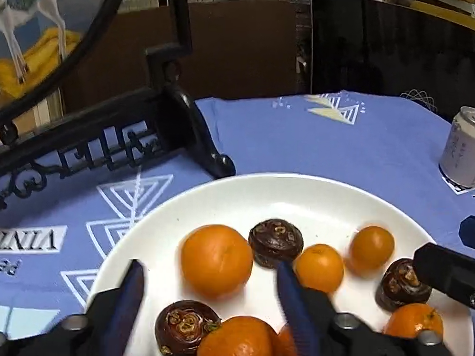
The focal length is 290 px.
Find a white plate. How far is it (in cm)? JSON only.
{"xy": [329, 210], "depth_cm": 24.0}
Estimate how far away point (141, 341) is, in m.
0.165
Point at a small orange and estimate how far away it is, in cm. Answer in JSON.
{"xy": [215, 255], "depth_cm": 17.2}
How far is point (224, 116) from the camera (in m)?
0.421
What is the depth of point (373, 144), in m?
0.347
